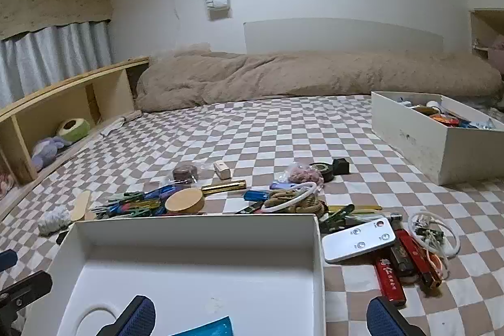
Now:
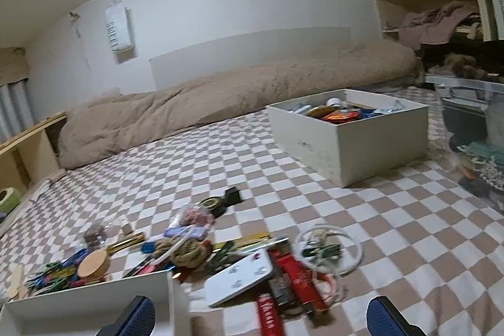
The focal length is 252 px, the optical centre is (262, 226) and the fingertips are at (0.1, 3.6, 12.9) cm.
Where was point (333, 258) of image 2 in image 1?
[437, 242]
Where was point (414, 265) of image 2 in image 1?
[498, 265]
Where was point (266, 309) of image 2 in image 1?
[388, 272]
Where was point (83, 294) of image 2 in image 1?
[185, 225]
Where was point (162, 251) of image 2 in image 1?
[279, 200]
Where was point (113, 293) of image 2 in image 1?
[230, 229]
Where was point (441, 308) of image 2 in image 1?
out of view
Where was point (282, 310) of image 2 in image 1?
[399, 276]
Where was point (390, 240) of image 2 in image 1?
[480, 240]
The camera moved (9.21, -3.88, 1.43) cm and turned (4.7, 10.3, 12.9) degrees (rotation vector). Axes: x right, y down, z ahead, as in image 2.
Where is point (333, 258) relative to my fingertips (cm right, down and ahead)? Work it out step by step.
Match in image 1: (437, 242)
Lens distortion: too large to triangulate
Depth by eye ≈ 28.1 cm
Right of the camera ≈ 8.2 cm
Down from the camera ≈ 3.7 cm
From the fingertips = (right, down, depth) - fingertips = (8.2, 3.7, 28.1) - (0.1, 3.6, 12.9) = (8.1, 0.1, 15.2) cm
Between the fingers? no
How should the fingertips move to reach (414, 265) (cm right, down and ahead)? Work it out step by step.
Match in image 1: (498, 265)
Lens distortion: too large to triangulate
Depth by eye ≈ 24.5 cm
Right of the camera ≈ 17.2 cm
Down from the camera ≈ 4.4 cm
From the fingertips = (right, down, depth) - fingertips = (17.2, 4.4, 24.5) - (0.1, 3.6, 12.9) = (17.1, 0.8, 11.6) cm
Between the fingers? no
